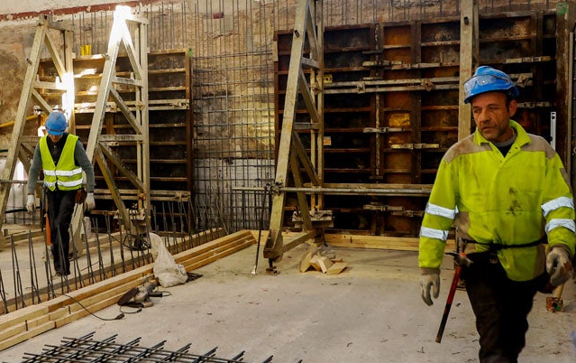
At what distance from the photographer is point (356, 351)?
15.0 feet

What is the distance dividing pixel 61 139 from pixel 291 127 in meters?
2.40

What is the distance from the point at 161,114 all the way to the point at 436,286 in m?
7.83

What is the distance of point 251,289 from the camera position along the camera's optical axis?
6345mm

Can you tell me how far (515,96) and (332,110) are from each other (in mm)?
6139

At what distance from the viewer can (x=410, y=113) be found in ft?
29.5

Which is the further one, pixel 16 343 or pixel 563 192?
pixel 16 343

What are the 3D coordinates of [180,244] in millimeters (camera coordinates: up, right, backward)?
(-727, -1258, -7752)

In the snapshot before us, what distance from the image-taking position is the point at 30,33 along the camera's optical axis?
11285mm

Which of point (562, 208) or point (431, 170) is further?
point (431, 170)

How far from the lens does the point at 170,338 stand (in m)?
4.87

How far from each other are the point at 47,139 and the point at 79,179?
0.53 meters

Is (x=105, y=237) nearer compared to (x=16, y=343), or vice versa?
(x=16, y=343)

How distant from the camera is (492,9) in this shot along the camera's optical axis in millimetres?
8773

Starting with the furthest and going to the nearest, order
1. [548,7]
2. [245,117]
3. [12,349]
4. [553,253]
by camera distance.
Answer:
[245,117] > [548,7] > [12,349] > [553,253]

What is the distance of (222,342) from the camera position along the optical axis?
4.77m

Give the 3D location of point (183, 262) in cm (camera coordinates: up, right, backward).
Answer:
(-86, -112, -709)

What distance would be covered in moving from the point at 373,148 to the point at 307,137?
1.13 metres

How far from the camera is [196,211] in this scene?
33.7 ft

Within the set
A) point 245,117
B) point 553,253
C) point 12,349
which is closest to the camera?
point 553,253

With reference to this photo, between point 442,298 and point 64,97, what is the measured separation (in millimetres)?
5558

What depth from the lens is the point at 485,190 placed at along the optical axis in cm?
308

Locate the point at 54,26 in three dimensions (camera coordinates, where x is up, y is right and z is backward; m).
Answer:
(2.14, -3.23, -9.05)
